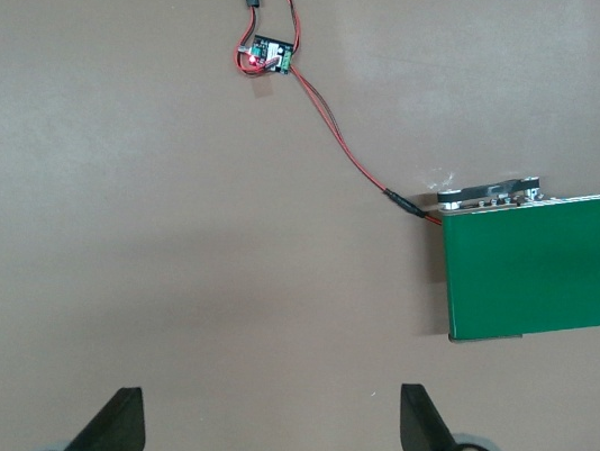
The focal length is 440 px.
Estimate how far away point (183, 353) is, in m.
0.609
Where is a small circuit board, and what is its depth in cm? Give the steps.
Position in the image: (272, 52)
Edges: (251, 50), (290, 60)
Span in pixels = √((290 - 251)² + (60 - 50)²) = 40 px
True span ≈ 4.9 cm
Distance = focal length × true span / span in pixels = 440 × 4.9 / 40 = 53.9 cm
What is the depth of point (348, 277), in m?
0.574
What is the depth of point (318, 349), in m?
0.595
